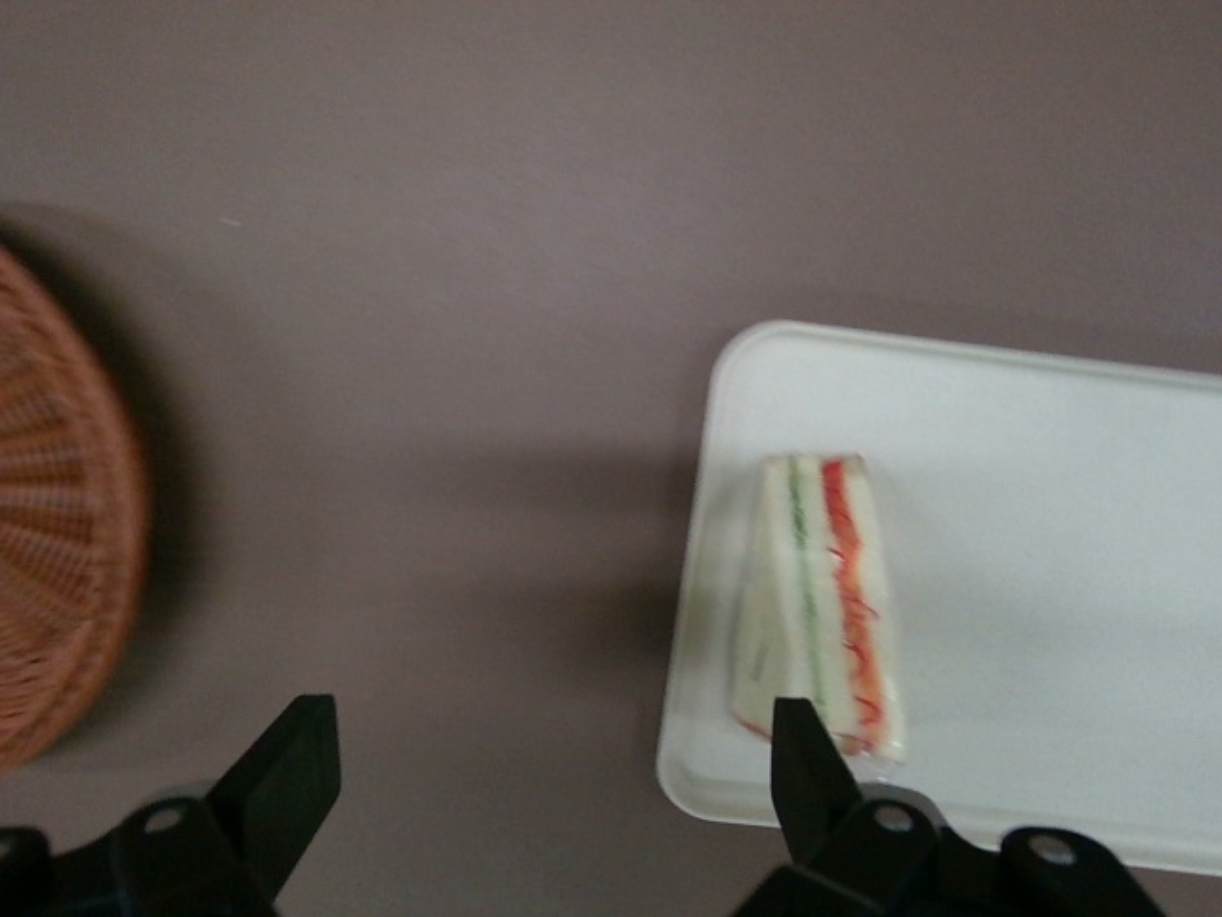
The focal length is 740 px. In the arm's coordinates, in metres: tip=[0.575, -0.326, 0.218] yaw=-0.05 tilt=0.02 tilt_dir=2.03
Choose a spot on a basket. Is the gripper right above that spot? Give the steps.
Basket: pixel (60, 518)
Spot straight below the gripper: (593, 507)
Error right in the image ~ -0.265 m
Error up in the image ~ 0.000 m
Image right, in the arm's axes = (cos(yaw), sin(yaw)) = (cos(-0.05), sin(-0.05)) = (0.999, -0.050)
Image up, in the arm's axes = (-sin(yaw), cos(yaw)) = (0.050, 0.999)
Move = error right * image right + error up * image up = -0.265 * (0.999, -0.050) + 0.000 * (0.050, 0.999) = (-0.265, 0.013) m
Goal = tip + move = (0.575, -0.326) + (-0.265, 0.013) = (0.310, -0.313) m
Distance to move = sqrt((-0.265)**2 + 0.013**2) = 0.265 m
Lined up (within 0.02 m)? 0.265 >= 0.02, so no
